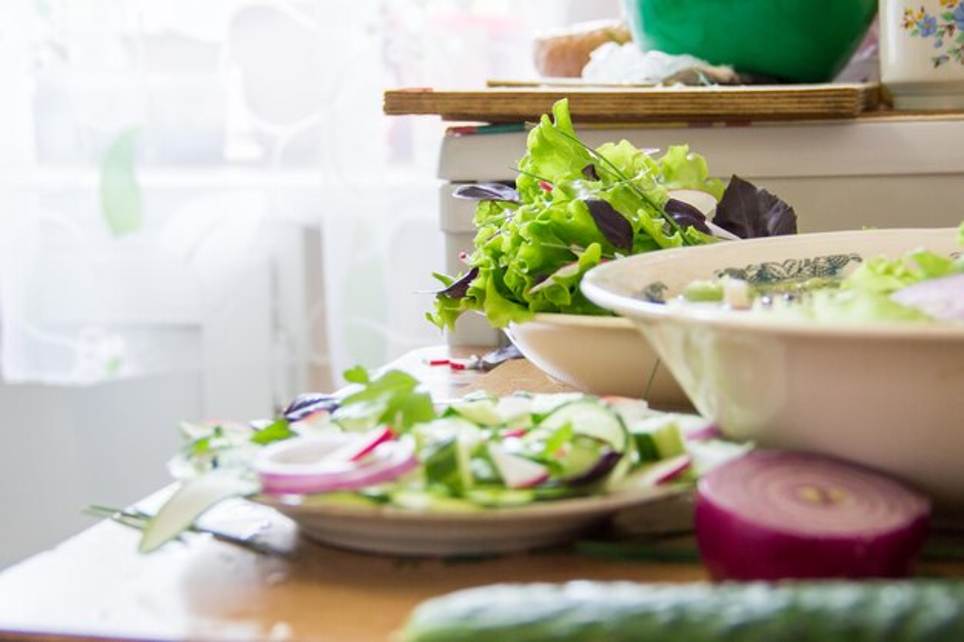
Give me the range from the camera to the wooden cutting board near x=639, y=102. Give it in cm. It's 143.5 cm away.
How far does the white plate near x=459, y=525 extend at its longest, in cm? I'd guess 16.4 cm.
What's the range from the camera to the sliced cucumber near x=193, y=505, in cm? Roughly 86.2 cm.
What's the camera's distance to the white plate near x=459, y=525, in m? Approximately 0.847 m.
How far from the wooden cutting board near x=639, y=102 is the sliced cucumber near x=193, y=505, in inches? Best guess: 25.5 in.
